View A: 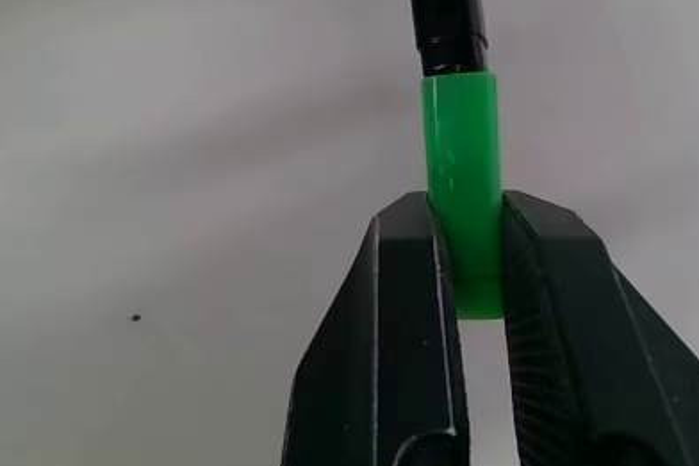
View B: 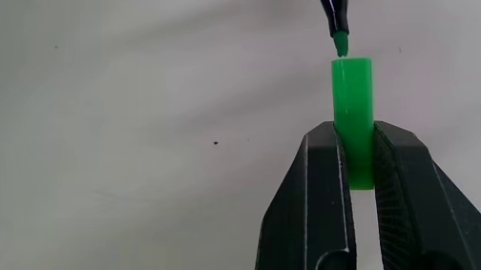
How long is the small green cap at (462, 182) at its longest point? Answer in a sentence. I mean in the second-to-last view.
Judging from the image, the small green cap at (462, 182) is about 3.3 cm long.

